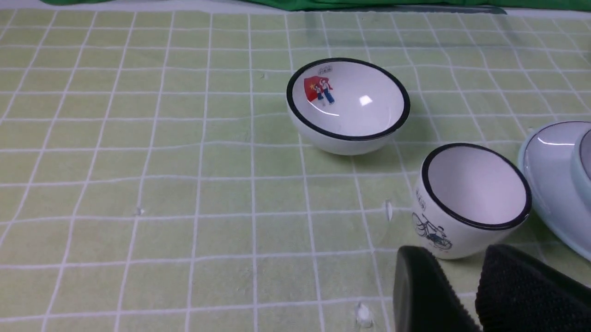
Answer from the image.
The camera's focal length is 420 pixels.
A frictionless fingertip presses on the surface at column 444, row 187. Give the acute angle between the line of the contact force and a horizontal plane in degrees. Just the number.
49
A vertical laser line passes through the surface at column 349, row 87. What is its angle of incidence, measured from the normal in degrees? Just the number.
62
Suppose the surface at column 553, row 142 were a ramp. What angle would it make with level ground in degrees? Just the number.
21
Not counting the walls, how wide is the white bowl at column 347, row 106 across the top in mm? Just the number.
102
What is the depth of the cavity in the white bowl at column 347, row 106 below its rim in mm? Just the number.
43
